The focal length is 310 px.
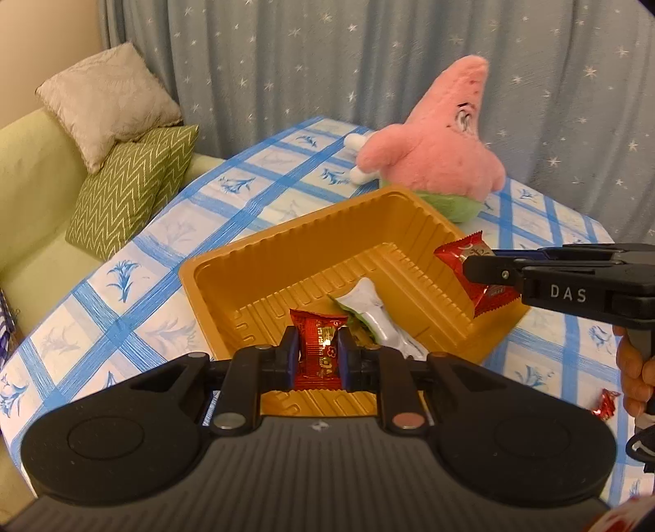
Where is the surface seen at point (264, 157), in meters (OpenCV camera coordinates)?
(-0.101, -0.187, 0.535)

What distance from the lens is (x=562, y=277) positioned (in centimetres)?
11.3

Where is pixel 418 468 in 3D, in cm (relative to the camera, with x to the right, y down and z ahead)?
(1.8, 3.9, 4.5)

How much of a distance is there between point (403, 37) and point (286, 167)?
0.41 metres

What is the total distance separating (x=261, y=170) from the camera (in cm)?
50.0

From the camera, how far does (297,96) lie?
761mm

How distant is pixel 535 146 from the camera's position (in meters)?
0.50

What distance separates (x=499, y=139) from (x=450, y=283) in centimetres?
43.5

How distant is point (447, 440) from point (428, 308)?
28.3cm

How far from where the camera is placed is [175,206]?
0.42m

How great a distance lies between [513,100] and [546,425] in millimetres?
657

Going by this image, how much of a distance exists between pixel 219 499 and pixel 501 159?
722 mm

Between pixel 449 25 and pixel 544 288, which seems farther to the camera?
pixel 449 25

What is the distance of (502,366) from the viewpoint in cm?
26.8

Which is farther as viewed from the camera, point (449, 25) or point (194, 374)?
point (449, 25)

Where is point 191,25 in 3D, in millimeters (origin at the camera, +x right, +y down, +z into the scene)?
(-420, -768, 718)

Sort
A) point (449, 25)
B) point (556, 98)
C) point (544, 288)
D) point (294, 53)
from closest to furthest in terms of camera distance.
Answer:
1. point (544, 288)
2. point (556, 98)
3. point (449, 25)
4. point (294, 53)

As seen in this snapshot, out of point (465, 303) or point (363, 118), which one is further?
point (363, 118)

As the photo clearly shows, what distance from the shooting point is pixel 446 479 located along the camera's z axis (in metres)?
0.04

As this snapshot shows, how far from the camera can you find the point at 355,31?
21.95 inches

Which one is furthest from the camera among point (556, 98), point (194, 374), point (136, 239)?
point (556, 98)

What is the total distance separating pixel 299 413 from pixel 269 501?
0.21m

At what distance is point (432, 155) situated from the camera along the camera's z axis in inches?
13.16
